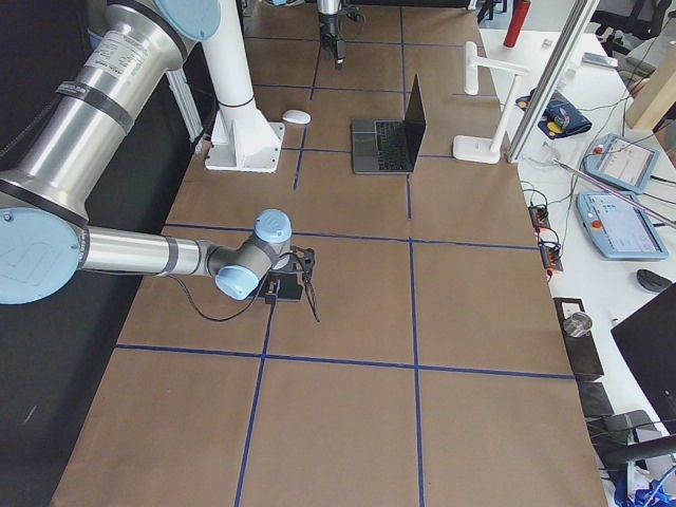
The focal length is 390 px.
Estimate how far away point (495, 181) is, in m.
1.389
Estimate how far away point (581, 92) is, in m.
1.875
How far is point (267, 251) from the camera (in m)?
0.805
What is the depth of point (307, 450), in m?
0.897
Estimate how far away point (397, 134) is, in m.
1.522
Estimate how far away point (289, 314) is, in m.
1.091
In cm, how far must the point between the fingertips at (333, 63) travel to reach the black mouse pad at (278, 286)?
84.7
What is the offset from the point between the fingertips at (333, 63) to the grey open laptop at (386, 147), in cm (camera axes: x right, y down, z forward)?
19.8, 26.7, 10.3
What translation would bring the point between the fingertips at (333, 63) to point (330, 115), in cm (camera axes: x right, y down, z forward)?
-1.6, 10.4, 23.0
